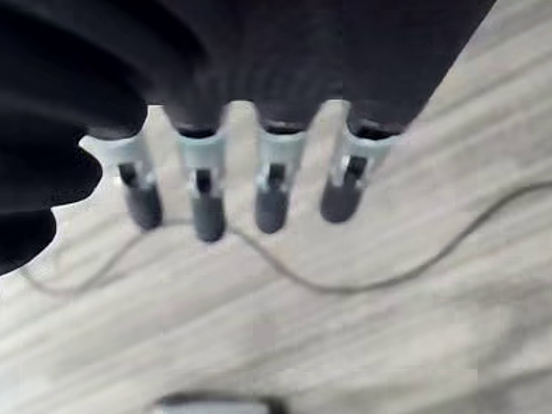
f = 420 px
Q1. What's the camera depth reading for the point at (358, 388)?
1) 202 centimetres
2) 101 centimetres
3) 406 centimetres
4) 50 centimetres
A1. 4

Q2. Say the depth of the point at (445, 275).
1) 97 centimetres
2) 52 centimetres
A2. 2

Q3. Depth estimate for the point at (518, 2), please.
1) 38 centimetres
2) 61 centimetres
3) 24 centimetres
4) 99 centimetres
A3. 2

